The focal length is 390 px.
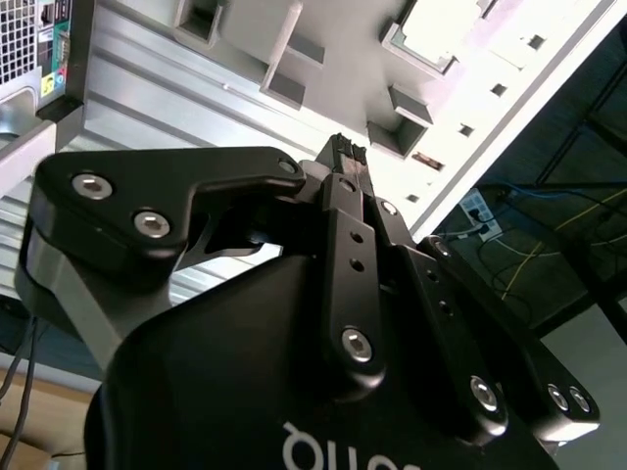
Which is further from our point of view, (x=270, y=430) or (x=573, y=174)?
(x=573, y=174)

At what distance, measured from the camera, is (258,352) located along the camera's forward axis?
6.8 cm

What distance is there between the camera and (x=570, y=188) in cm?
106.2

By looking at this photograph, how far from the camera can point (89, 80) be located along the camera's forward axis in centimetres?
32.4

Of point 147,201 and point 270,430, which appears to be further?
point 147,201

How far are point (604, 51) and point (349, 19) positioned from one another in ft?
3.52

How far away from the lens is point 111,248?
0.228ft

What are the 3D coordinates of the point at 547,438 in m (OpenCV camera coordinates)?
(0.054, 0.047, 0.088)

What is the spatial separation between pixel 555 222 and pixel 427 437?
59.43 inches

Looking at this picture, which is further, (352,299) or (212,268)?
(212,268)

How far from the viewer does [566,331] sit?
1.61m

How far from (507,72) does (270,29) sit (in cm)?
22.7

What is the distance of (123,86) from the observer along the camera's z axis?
32.5cm

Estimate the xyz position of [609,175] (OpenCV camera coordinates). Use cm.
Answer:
(94.3, -18.3, 121.1)

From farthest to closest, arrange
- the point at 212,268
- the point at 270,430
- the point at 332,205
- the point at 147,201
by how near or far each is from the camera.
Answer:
the point at 212,268 → the point at 332,205 → the point at 147,201 → the point at 270,430

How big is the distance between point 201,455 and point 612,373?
179.1 centimetres

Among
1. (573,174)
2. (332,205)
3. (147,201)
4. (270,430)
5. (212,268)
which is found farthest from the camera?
(573,174)

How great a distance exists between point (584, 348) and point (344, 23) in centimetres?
173.0

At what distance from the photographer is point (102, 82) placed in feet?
1.06

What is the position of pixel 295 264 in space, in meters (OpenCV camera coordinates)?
(-0.004, 0.007, 0.092)

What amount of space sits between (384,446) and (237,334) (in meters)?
0.03

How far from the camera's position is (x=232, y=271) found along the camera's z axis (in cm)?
45.9

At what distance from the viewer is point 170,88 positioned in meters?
0.32
